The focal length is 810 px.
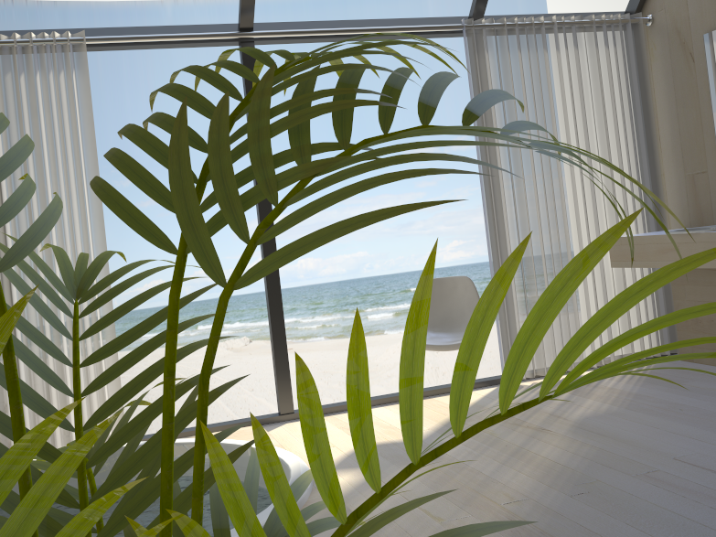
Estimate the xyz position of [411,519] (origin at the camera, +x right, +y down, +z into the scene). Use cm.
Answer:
(17, 82, 272)

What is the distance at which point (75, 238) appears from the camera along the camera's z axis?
153 inches

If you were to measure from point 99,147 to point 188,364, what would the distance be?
4112mm

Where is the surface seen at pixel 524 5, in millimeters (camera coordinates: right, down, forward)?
(3069, -4841, 14829)

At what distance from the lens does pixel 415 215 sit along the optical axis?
589 inches

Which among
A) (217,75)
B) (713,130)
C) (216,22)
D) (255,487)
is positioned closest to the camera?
(217,75)

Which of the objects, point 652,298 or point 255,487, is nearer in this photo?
point 255,487

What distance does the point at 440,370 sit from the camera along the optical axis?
1509 centimetres

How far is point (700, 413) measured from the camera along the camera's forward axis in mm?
3681

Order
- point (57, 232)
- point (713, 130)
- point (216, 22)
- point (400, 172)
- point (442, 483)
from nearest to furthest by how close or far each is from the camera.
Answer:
point (400, 172)
point (442, 483)
point (57, 232)
point (713, 130)
point (216, 22)

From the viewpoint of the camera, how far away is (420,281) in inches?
18.4

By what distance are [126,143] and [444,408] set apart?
11063 millimetres

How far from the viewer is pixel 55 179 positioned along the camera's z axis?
388 cm

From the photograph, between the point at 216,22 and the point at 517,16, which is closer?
the point at 517,16

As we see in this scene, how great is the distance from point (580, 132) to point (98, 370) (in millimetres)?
3034

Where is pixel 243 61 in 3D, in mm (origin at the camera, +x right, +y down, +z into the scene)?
(-616, -1114, 4284)

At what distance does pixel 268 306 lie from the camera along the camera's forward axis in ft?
14.3

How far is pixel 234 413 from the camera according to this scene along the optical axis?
1457 centimetres

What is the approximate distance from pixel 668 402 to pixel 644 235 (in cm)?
98

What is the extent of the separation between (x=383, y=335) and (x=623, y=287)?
1023 cm

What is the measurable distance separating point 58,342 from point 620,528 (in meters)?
2.66

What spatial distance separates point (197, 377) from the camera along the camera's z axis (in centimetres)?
75
